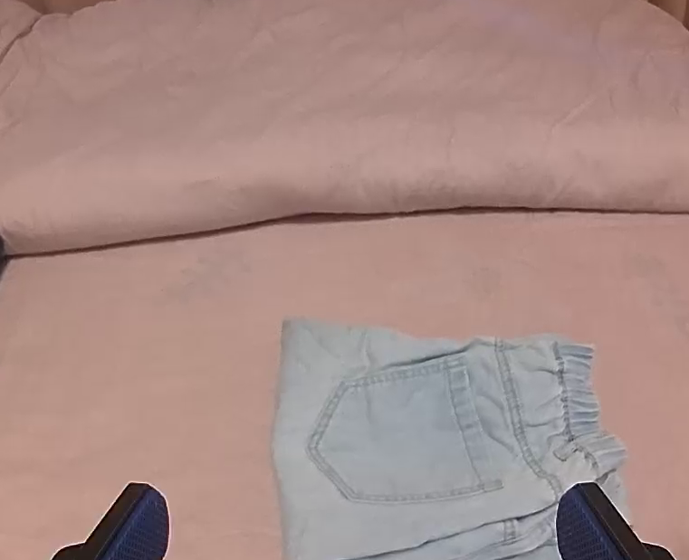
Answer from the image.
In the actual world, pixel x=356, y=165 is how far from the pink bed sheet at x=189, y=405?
28 cm
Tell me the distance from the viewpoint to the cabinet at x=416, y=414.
No cabinet in this image
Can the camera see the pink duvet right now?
Yep
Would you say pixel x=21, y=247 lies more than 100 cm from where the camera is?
Nope
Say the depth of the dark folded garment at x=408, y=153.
Not visible
